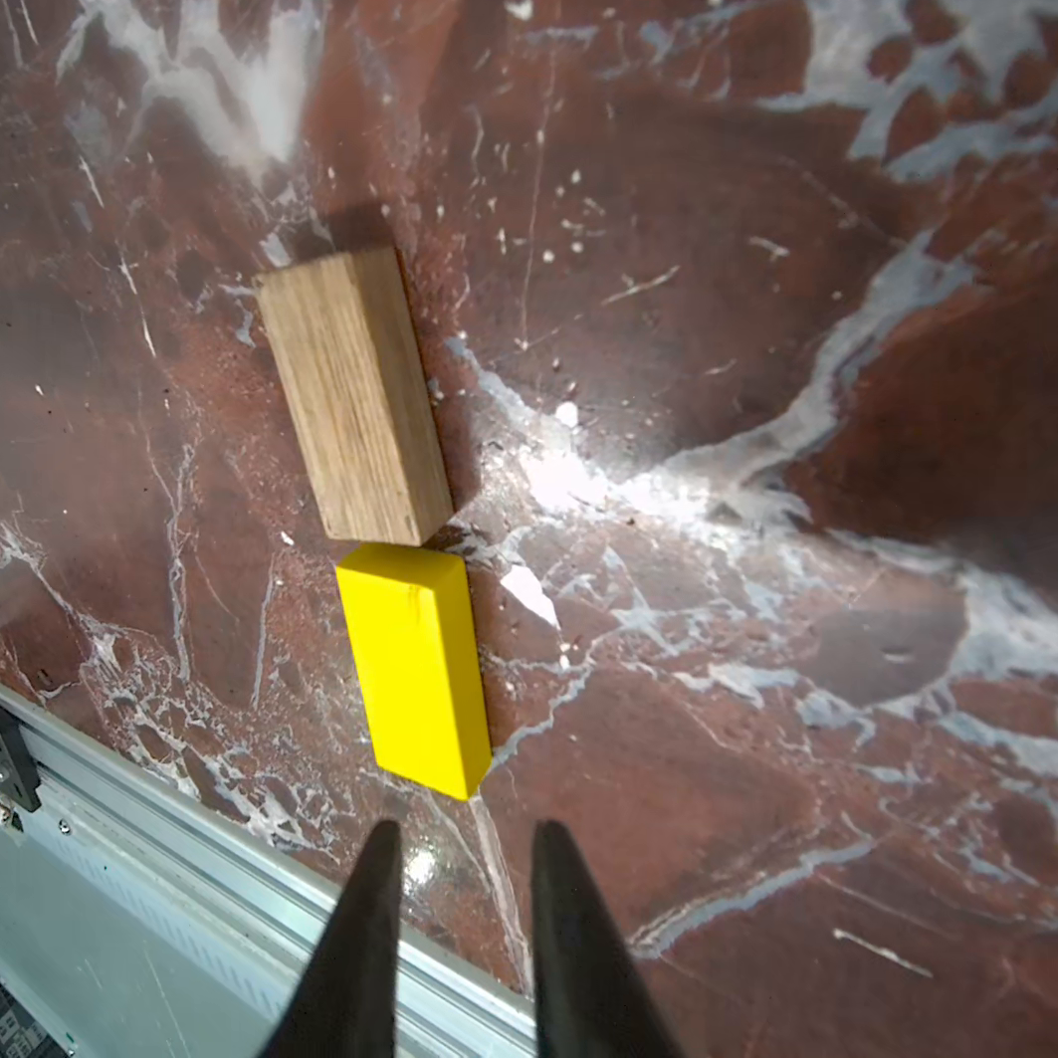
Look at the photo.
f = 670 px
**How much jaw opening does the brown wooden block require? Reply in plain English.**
Just about 1.2 in.

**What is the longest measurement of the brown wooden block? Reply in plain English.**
Maybe 2.3 in.

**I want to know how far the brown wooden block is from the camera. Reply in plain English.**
It's 5.4 in away.

